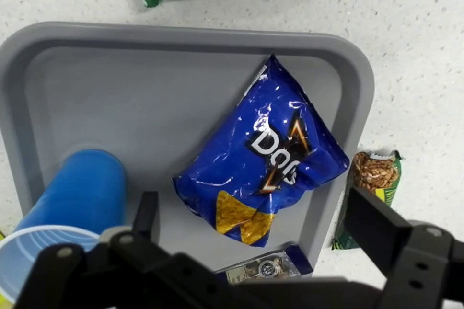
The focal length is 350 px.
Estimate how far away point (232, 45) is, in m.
0.262
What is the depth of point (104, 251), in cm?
11.6
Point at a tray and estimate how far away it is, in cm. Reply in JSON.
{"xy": [155, 100], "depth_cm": 29.6}
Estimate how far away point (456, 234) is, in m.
0.399
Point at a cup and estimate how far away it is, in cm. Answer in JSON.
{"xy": [88, 191], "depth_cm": 25.2}
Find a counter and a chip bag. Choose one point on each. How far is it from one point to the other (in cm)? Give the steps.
Counter: at (428, 67), depth ≈ 29.3 cm
Chip bag: at (241, 148), depth ≈ 27.6 cm
Difference in the image plane ≈ 17.3 cm
Depth difference = 29.3 - 27.6 = 1.7 cm
Straight-line distance = √(difference in the image plane² + depth difference²) = √(17.3² + 1.7²) = 17.4 cm
